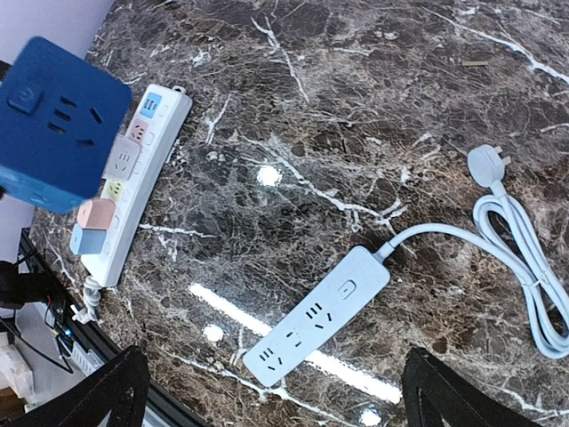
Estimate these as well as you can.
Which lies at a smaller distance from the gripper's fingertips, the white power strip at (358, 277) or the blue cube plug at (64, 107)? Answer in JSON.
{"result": "blue cube plug"}

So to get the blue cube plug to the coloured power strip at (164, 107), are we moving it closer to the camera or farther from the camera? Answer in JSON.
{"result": "farther"}

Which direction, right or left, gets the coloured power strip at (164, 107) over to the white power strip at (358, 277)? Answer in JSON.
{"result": "right"}

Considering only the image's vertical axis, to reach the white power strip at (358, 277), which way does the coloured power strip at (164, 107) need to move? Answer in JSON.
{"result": "down"}

